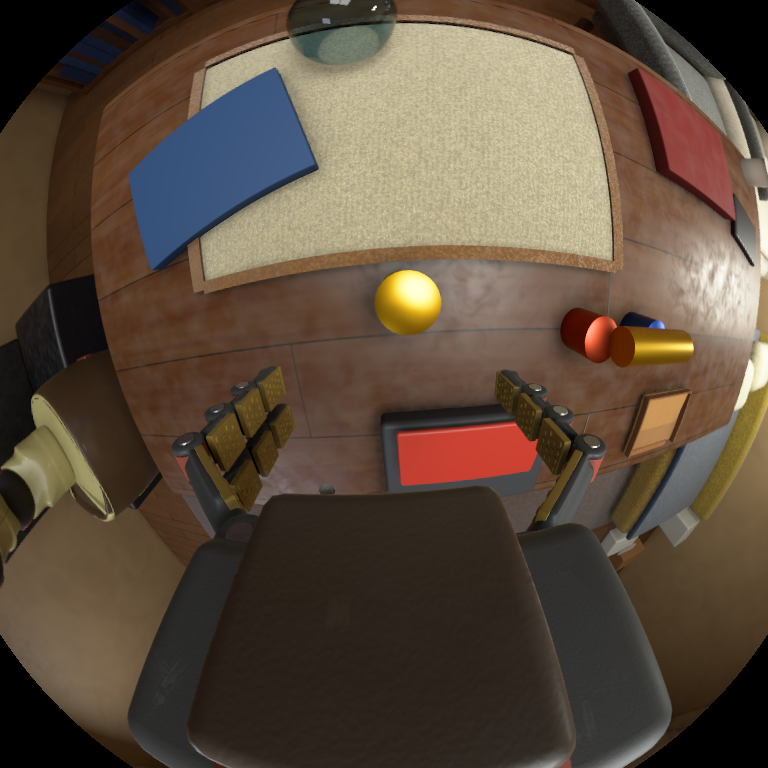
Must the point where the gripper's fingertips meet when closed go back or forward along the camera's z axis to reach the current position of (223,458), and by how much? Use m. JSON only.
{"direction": "back", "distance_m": 0.072}

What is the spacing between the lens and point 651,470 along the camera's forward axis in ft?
3.99

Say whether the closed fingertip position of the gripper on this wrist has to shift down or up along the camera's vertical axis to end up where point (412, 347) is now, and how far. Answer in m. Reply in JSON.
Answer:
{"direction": "up", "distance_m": 0.048}

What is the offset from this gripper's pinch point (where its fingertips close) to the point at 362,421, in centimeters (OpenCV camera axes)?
(-3.4, 4.7, 20.4)

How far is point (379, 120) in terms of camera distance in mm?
209

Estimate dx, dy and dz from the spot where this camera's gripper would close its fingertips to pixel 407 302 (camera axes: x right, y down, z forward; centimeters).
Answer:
(1.6, -7.6, 6.7)

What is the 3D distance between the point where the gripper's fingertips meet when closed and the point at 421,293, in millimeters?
109

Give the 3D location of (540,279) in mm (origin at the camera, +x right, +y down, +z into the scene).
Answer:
(195, -130, 289)

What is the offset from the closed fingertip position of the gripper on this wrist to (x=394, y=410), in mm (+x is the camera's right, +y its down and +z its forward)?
(10, 31, 197)

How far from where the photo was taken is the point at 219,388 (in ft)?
1.17

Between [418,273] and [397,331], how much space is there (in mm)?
56

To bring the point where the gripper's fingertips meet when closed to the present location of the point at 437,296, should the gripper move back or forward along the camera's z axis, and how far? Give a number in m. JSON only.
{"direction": "forward", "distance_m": 0.067}

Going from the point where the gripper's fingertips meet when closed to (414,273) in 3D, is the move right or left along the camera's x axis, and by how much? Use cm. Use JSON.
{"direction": "right", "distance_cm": 2.2}

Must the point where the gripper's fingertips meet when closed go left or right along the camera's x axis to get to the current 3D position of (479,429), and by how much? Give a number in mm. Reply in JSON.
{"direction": "right", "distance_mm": 109}

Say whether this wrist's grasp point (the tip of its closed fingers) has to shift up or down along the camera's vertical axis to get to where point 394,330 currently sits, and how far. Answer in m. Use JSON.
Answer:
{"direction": "up", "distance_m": 0.053}

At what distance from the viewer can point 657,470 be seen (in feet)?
3.81

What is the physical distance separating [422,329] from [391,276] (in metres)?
0.06

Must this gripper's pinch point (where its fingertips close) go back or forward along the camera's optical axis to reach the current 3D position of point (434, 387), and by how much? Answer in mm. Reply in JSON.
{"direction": "forward", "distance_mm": 182}

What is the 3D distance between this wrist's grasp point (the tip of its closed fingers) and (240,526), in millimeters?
126

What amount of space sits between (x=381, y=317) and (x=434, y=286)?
5.5 cm
